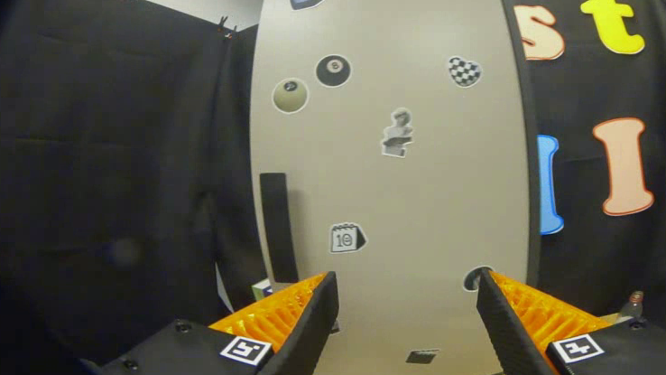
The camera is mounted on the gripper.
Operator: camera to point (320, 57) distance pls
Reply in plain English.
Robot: Measured from the camera, point (320, 57) is 11.6 inches away.
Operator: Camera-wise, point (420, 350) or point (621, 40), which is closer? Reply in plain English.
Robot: Measured from the camera, the closer of point (420, 350) and point (621, 40) is point (420, 350).
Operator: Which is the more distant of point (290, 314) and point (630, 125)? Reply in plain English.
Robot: Seen from the camera, of point (290, 314) and point (630, 125) the further one is point (630, 125).
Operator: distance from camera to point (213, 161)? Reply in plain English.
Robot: The distance between the camera and point (213, 161) comes out to 41.5 inches.
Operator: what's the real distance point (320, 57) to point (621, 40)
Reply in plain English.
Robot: The actual distance between point (320, 57) and point (621, 40) is close to 31.5 inches.
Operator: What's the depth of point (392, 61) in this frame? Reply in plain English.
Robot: The depth of point (392, 61) is 11.4 inches.
